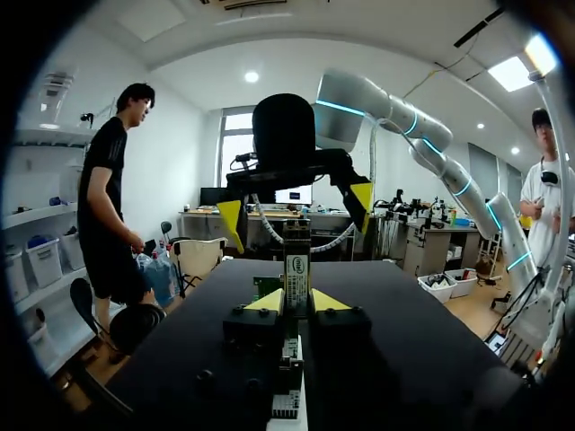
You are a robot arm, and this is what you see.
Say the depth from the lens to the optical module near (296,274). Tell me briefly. I'd say 12.3 centimeters.
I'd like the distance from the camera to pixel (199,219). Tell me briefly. The camera is 299.1 centimeters from pixel (199,219).
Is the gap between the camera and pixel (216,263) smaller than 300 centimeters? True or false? True
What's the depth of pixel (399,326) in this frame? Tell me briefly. Roughly 31.9 centimeters from the viewpoint.
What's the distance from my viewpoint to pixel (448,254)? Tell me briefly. 164.9 centimeters or so.
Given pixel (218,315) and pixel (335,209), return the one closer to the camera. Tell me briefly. Should be pixel (218,315).
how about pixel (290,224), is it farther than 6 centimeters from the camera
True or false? True
